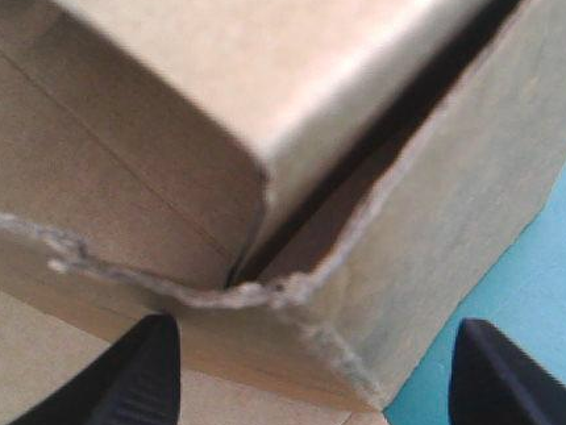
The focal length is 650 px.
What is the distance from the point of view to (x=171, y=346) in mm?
115

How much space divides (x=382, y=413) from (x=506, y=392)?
0.159 metres

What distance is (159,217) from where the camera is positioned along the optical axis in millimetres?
280

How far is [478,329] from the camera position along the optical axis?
112mm

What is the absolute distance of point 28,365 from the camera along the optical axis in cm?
28.3

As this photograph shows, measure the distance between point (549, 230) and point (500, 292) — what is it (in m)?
0.031

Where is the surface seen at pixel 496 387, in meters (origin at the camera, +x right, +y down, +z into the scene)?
(0.032, 0.026, 0.097)

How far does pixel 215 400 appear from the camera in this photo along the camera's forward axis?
0.260 m

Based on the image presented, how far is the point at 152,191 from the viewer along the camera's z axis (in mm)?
284

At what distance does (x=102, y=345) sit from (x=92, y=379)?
193mm

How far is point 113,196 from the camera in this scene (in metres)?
0.287

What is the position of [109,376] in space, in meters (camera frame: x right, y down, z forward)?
(-0.025, 0.023, 0.095)

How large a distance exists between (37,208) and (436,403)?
0.187m

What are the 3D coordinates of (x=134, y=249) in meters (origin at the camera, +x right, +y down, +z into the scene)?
(-0.062, 0.015, 0.279)

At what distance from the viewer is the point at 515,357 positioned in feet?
0.335

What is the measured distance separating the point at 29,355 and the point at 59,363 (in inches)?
0.57

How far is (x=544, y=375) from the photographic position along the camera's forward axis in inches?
3.81

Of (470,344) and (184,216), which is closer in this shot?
(470,344)
